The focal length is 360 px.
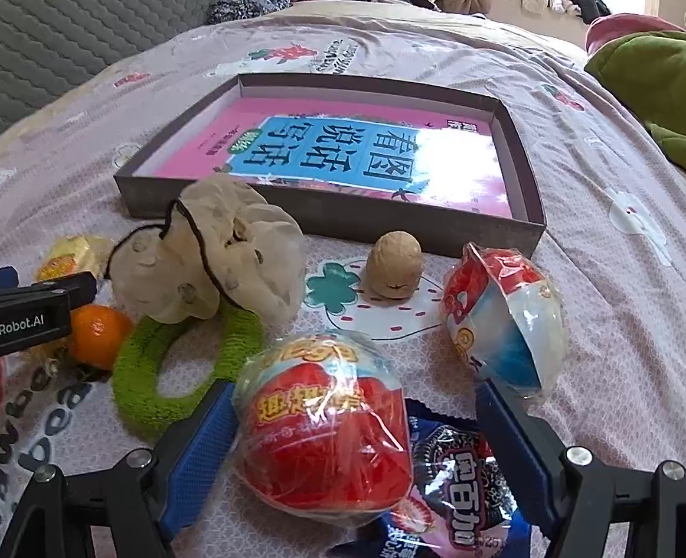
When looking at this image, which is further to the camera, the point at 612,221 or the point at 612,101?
the point at 612,101

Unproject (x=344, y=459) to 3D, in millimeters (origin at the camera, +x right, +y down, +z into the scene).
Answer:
(0, 44, 80)

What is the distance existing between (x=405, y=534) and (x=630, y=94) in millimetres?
778

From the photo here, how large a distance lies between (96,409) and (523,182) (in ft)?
0.98

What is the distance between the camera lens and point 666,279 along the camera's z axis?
18.6cm

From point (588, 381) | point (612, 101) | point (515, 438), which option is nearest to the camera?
point (515, 438)

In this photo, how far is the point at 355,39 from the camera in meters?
0.58

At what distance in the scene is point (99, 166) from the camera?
0.28 metres

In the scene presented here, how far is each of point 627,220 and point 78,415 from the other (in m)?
0.40

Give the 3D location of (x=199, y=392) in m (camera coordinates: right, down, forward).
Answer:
(-0.053, 0.041, 0.122)

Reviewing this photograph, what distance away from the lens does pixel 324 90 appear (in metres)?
0.36

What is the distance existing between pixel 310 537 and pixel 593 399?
0.465 feet

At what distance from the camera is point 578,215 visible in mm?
245

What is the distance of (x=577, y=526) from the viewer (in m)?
0.05

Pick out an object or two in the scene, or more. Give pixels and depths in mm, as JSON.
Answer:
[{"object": "walnut", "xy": [395, 264], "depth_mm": 171}, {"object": "dark blue snack packet", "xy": [459, 511], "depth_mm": 93}, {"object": "red wrapped toy egg", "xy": [323, 434], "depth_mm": 83}, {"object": "shallow dark box", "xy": [340, 213], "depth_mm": 208}, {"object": "pink book", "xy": [340, 151], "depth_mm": 289}, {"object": "blue-and-red egg", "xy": [506, 316], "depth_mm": 123}]

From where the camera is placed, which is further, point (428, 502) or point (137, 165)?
point (137, 165)

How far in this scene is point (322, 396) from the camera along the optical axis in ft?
0.29

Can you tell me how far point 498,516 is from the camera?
90 millimetres
